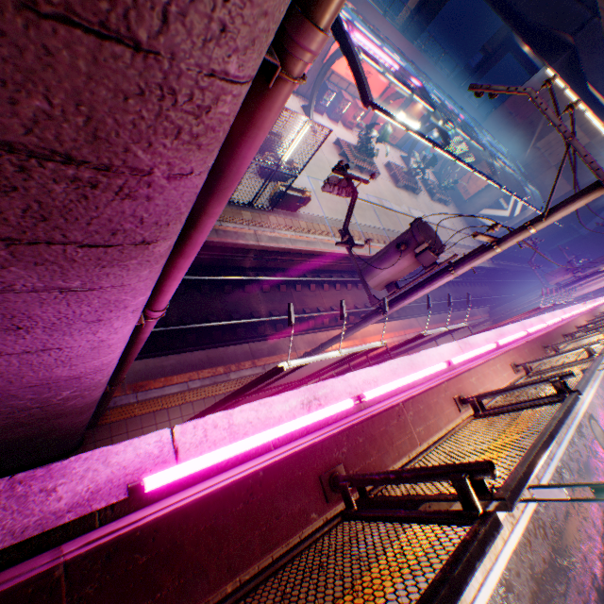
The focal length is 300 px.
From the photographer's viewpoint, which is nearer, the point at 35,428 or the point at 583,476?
the point at 35,428

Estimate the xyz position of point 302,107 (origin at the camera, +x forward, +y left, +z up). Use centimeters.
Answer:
(2348, -4, 1515)

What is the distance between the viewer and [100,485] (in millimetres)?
2230

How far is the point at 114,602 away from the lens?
1.49 metres

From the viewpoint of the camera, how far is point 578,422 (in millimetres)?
9945

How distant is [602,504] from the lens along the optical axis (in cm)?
812

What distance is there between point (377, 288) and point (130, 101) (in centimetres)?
654

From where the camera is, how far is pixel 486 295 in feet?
105

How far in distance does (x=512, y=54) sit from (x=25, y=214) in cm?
5298

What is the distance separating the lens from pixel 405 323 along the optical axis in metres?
17.8

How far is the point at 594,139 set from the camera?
91.2 ft

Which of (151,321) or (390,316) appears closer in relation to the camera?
(151,321)

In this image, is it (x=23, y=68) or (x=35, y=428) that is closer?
(x=23, y=68)

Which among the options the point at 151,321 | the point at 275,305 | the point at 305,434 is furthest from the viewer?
the point at 275,305

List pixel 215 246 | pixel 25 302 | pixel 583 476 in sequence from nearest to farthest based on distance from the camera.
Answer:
pixel 25 302
pixel 583 476
pixel 215 246

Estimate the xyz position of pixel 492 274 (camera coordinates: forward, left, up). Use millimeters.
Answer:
(36281, -22846, 3345)

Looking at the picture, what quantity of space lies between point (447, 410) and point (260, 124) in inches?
153

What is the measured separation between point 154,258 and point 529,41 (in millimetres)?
35793

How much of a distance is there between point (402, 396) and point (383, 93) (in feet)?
99.6

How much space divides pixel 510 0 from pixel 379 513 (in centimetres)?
3674

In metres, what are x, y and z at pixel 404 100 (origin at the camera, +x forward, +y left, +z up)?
(27.77, -9.41, 18.52)

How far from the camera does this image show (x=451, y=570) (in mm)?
1209

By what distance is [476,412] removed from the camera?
3834mm
